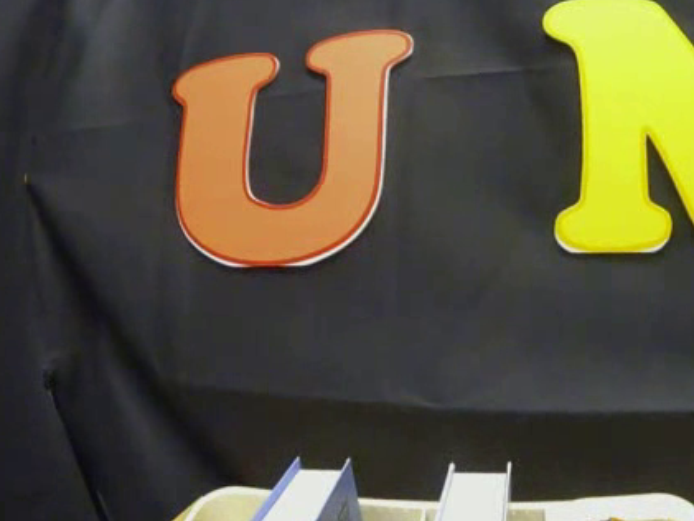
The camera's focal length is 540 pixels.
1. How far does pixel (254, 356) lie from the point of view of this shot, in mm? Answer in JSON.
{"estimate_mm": 548}
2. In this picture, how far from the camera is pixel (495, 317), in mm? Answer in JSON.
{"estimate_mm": 457}
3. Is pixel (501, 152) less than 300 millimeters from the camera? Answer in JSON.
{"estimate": false}
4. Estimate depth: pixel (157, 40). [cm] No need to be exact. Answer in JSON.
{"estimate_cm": 60}
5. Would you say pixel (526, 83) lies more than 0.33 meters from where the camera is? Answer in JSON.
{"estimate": true}
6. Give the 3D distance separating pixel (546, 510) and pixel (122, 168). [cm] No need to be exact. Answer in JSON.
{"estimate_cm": 61}
